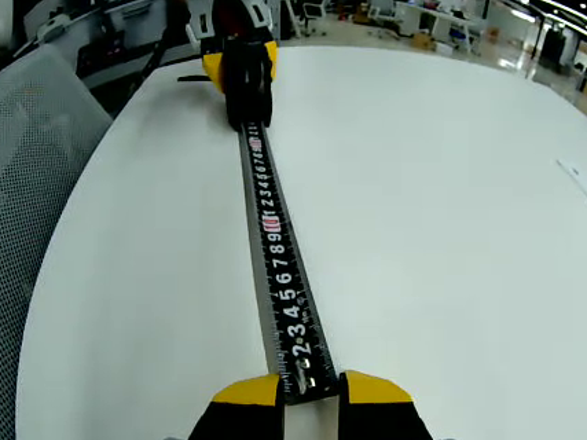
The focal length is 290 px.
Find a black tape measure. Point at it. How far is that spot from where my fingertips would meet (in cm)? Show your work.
Where the fingertips would meet: pixel (322, 360), depth ~ 12.5 cm
Black tape measure: pixel (304, 366), depth ~ 11.5 cm
Ahead = object depth - fingertip depth = 11.5 - 12.5 = -1.0 cm
Right of the fingertips ~ -0.8 cm
Down from the fingertips ~ -0.2 cm
Total distance = sqrt(ahead**2 + right**2 + down**2) = sqrt((-1.0)**2 + (-0.8)**2 + (-0.2)**2) = 1.3 cm
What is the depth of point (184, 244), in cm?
17.2
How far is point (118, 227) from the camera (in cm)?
17.9
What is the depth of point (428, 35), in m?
3.440
